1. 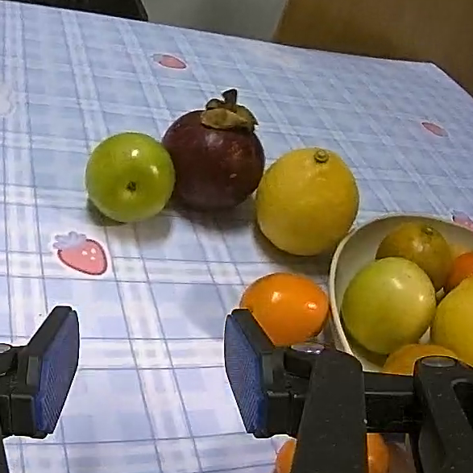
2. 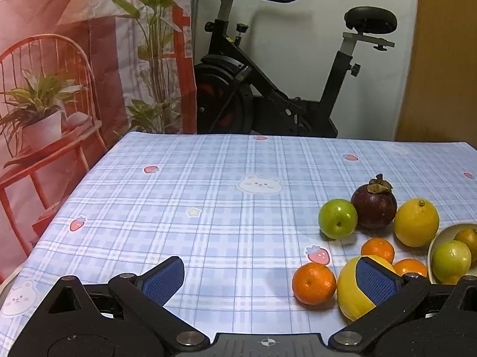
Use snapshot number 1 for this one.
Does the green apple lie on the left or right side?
Left
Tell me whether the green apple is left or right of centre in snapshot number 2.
Right
